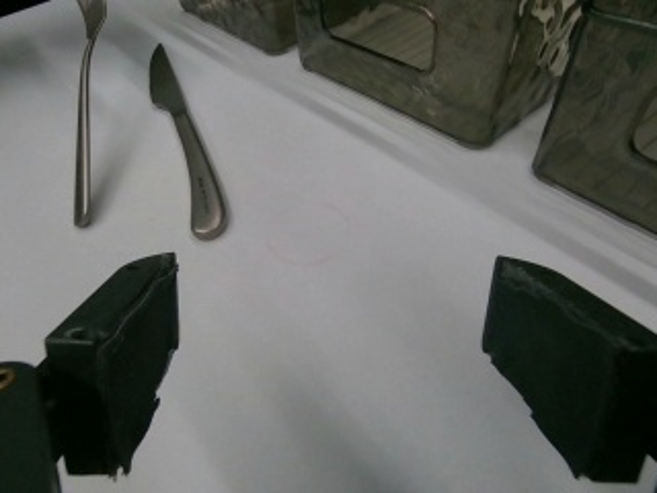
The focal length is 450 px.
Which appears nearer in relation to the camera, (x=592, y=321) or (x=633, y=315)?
(x=592, y=321)

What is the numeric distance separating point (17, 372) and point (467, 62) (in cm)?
21.4

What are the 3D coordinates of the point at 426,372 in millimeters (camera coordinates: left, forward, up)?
(-34, 161, -44)

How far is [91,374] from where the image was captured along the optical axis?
60 millimetres

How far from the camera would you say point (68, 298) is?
0.196 metres

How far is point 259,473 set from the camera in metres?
0.144

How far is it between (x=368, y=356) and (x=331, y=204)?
82mm

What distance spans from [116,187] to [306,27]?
155 mm

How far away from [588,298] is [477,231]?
0.398 ft

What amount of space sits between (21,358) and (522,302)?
19.3 cm

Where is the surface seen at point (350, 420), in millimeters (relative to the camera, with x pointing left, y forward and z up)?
(-7, 153, -59)

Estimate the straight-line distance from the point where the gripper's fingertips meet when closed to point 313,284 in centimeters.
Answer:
7.8

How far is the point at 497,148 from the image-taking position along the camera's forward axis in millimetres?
234

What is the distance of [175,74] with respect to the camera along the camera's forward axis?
0.320 metres

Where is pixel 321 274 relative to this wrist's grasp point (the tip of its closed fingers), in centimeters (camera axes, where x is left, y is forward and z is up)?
(0.2, 8.1, -0.5)

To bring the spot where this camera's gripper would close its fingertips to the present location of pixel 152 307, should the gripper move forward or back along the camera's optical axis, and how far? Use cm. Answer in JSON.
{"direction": "back", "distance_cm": 3.6}

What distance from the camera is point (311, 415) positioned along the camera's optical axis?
15.5 cm

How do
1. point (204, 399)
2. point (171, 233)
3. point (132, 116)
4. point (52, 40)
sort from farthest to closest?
point (52, 40) > point (132, 116) > point (171, 233) > point (204, 399)

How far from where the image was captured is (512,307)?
9.3 centimetres

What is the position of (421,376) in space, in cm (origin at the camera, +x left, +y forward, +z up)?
(-3.2, 16.0, -4.6)

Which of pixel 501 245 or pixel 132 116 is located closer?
pixel 501 245

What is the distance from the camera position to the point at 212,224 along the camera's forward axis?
0.212m

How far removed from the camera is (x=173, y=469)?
146 millimetres

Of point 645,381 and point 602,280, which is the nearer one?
point 645,381

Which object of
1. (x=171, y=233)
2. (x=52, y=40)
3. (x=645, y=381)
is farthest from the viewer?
(x=52, y=40)

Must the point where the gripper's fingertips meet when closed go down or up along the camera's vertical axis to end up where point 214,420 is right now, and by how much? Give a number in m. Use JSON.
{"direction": "down", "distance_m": 0.056}

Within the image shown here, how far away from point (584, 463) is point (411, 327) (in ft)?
0.327
